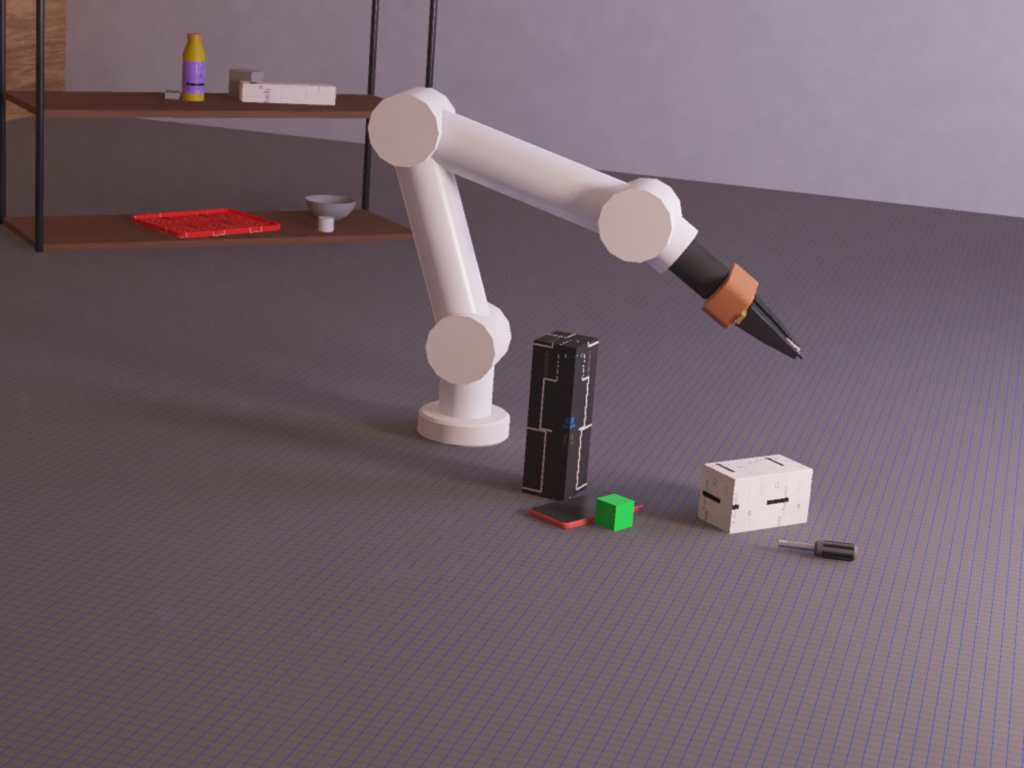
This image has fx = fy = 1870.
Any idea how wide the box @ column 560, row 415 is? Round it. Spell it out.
Nine centimetres.

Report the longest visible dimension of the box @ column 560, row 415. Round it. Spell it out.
Twenty-two centimetres.

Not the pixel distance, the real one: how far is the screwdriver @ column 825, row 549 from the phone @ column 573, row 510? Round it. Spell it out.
Thirty-two centimetres.

